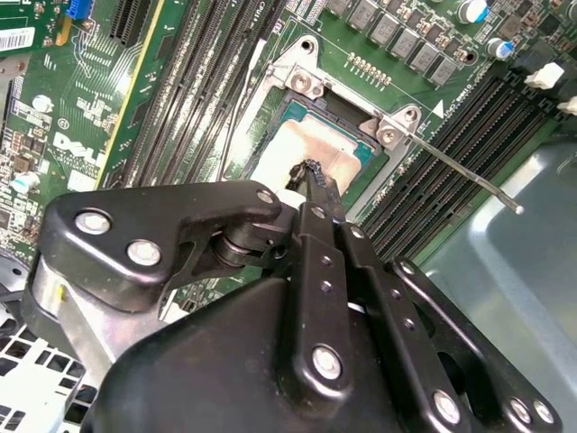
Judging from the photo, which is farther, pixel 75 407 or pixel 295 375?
pixel 75 407

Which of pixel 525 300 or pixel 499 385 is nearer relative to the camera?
pixel 499 385

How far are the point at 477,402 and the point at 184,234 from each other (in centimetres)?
8.7

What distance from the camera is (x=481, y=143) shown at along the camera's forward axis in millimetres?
169

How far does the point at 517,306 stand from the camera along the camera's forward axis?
147 mm

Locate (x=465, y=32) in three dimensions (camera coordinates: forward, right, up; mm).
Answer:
(145, 73, 75)

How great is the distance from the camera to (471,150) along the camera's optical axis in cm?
17.2

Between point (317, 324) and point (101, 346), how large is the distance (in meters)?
0.040

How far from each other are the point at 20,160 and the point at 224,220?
14.0 centimetres

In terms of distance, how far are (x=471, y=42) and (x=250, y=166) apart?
0.110 metres

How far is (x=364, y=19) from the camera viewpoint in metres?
0.140

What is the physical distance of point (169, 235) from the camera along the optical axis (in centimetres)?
7.9

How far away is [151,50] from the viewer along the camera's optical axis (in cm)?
12.6

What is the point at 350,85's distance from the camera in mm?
157

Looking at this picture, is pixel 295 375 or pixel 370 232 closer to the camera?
pixel 295 375

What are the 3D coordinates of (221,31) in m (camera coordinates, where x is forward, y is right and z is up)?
(0.146, -0.027, 0.075)

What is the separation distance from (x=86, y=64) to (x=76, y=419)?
0.212m

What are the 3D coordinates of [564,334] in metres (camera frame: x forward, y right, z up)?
(0.126, 0.099, -0.043)

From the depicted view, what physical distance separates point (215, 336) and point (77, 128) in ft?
0.495

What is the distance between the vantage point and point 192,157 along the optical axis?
17.4 centimetres

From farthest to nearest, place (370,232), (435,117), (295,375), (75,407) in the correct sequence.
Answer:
(75,407) > (370,232) > (435,117) > (295,375)

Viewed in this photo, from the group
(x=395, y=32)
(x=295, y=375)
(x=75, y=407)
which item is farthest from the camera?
(x=75, y=407)

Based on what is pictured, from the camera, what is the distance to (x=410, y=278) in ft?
0.387
